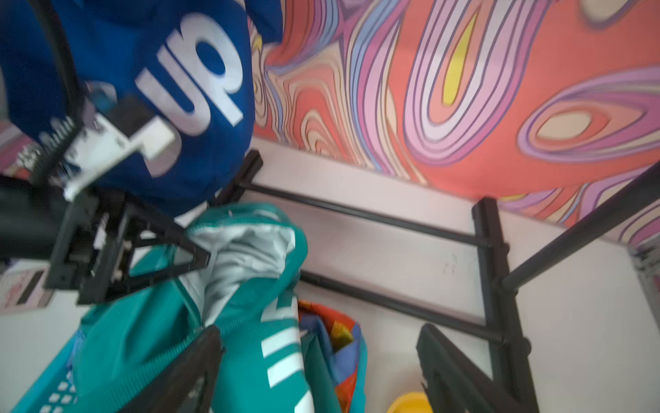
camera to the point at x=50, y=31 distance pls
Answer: 14.7 centimetres
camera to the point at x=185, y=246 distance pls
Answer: 20.8 centimetres
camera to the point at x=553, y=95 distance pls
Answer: 39.0 centimetres
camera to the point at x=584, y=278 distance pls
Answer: 42.4 centimetres
